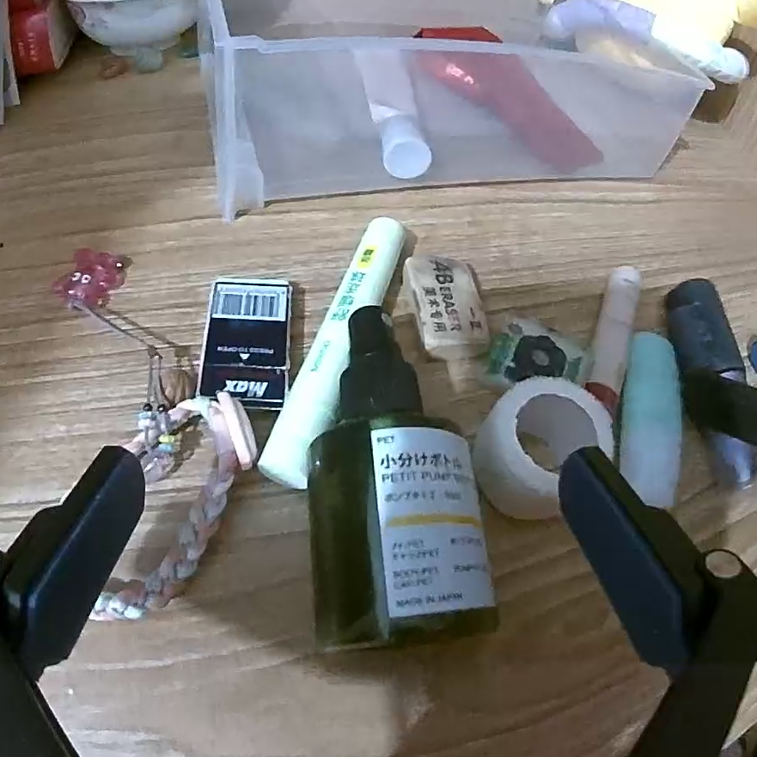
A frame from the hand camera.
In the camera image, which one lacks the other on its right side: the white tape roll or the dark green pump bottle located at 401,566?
the white tape roll
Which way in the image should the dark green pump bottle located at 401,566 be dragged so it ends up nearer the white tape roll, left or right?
right
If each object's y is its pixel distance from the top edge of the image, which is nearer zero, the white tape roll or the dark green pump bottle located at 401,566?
the white tape roll
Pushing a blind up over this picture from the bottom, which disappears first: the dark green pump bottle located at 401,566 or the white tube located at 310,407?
the dark green pump bottle
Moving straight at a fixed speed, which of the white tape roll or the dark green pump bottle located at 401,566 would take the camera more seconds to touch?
the white tape roll
